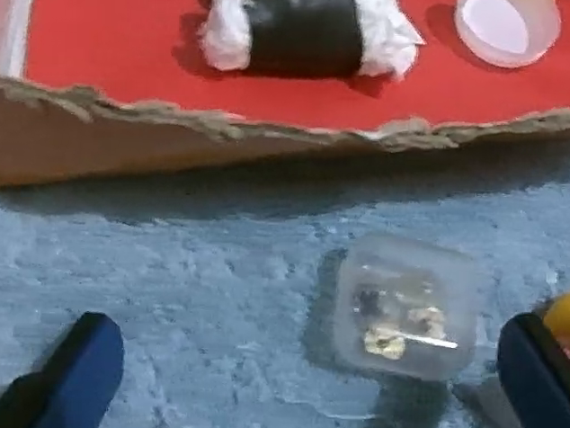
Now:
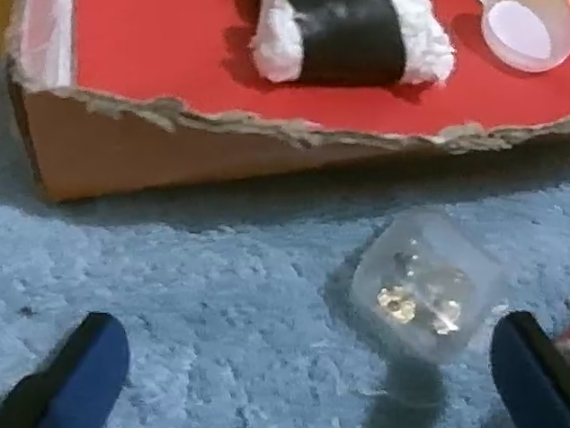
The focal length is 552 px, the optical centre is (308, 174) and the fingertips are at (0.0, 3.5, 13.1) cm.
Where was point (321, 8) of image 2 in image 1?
out of view
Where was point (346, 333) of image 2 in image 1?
[276, 336]
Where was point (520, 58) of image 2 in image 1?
[492, 52]
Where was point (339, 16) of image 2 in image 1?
[292, 4]
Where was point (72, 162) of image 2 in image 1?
[4, 149]
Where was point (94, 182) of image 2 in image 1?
[27, 169]
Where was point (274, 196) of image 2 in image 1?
[212, 189]
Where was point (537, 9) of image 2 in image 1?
[516, 2]
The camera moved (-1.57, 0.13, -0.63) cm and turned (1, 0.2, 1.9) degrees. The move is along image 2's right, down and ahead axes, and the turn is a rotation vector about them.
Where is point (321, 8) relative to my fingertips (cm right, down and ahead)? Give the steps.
Same point in image 1: out of view, so can't triangulate
Depth by eye ≈ 15.1 cm
Right of the camera ≈ 0.4 cm
Down from the camera ≈ -4.7 cm
Offset = (right, down, depth) - fingertips = (0.4, -4.7, 15.1) - (0.0, 3.5, 13.1) = (0.4, -8.2, 2.0) cm
Between the fingers? no
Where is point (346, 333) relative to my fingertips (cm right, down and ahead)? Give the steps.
Same point in image 1: (276, 336)
Lens distortion: small
Without the rotation = (276, 336) rotated by (-1, -0.2, -1.9) degrees = (279, 348)
Disparity in x = 279 - 346 = -67 px
Pixels from centre = 279 - 308 = -29 px
Depth = (focal length × move right - pixels from centre × move ahead) / disparity = (552 × (-1.57) - (-29) × (-0.63)) / (-67) = (-866.64 - 18.27) / (-67) = -884.91 / (-67) = 13.2 cm
Right of the camera = (x - centre x) × depth / focal length = (346 - 308) × 13.2 / 552 = 0.9 cm
Down from the camera = (y - centre y) × depth / focal length = (333 - 174) × 13.2 / 552 = 3.8 cm
Offset = (right, down, depth) - fingertips = (0.9, 3.8, 13.2) - (0.0, 3.5, 13.1) = (0.9, 0.3, 0.1) cm
Between the fingers? yes
